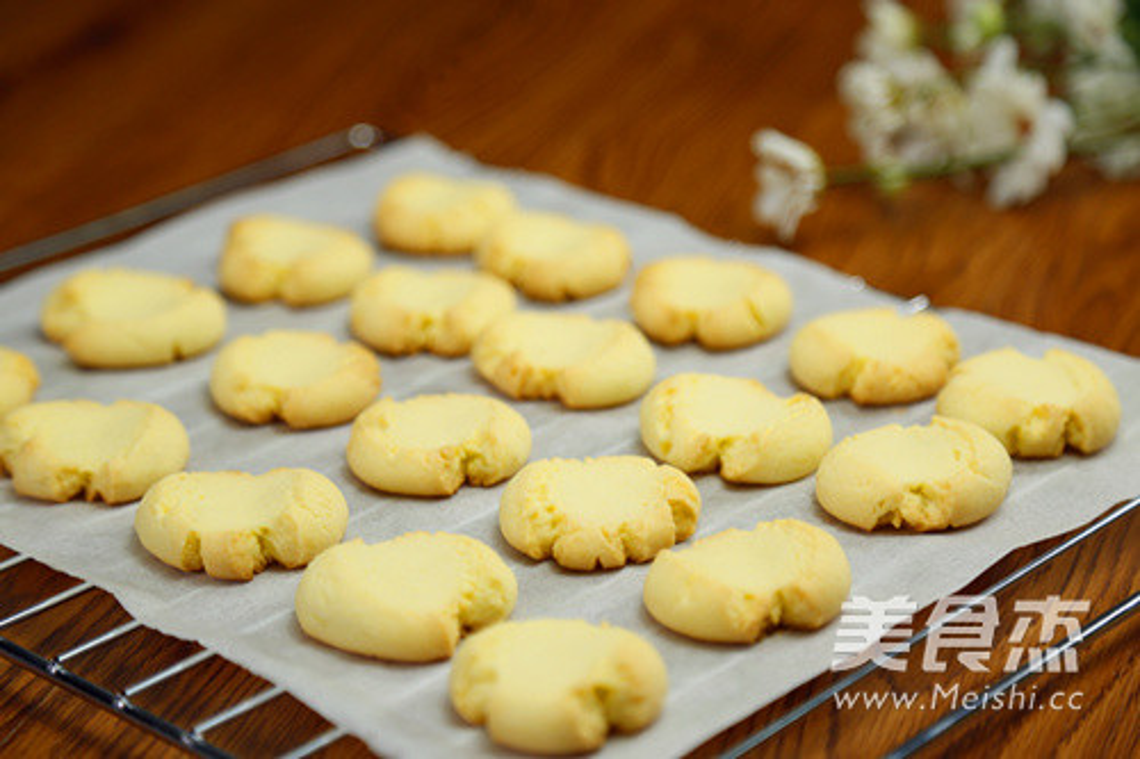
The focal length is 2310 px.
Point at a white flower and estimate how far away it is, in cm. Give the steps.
Pixel: (904, 108)
Endpoints: (840, 80), (961, 133)
Apparent size = sqrt((961 - 840)^2 + (133 - 80)^2) = 132 px
Real size ≈ 3.5 cm
Distance = focal length * real size / apparent size = 2310 * 3.5 / 132 = 61.2 cm
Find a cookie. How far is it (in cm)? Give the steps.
Pixel: (404, 596)
Endpoints: (297, 605), (516, 584)
Apparent size = sqrt((516 - 297)^2 + (605 - 584)^2) = 220 px
Real size ≈ 4.2 cm
Distance = focal length * real size / apparent size = 2310 * 4.2 / 220 = 44.1 cm
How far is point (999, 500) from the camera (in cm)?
47.3
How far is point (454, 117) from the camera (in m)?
0.70
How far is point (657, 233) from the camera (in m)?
0.61
